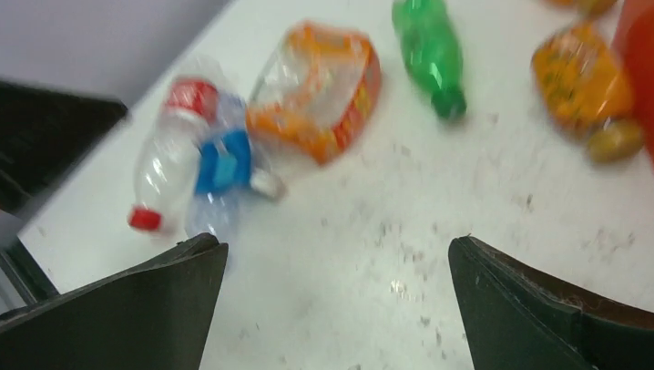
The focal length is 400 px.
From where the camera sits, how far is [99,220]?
0.50m

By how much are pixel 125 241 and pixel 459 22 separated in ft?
1.54

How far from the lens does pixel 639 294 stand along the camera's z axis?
279 millimetres

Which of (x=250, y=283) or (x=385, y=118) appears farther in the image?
(x=385, y=118)

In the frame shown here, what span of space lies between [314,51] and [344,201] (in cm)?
16.5

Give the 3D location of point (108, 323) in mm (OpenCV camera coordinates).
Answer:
(-43, 27, 78)

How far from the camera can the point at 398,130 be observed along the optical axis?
1.366 ft

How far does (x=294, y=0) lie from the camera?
574 millimetres

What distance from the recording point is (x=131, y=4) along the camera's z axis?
1.842ft

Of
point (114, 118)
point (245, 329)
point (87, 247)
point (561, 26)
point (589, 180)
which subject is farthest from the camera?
point (87, 247)

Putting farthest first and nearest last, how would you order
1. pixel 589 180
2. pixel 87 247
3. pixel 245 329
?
1. pixel 87 247
2. pixel 245 329
3. pixel 589 180

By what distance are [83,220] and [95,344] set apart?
513 millimetres

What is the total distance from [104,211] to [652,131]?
1.919 ft

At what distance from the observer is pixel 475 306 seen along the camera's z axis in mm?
120

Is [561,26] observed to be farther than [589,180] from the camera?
Yes

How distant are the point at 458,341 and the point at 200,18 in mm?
601

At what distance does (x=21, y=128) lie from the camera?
19.9 cm

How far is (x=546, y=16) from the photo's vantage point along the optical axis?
0.42 m

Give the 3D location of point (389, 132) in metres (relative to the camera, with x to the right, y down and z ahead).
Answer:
(0.067, -0.055, 0.418)

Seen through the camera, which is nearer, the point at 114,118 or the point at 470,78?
the point at 114,118

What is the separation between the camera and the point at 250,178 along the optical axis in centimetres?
41.7

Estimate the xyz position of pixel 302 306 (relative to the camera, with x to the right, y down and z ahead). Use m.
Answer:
(-0.022, 0.112, 0.364)
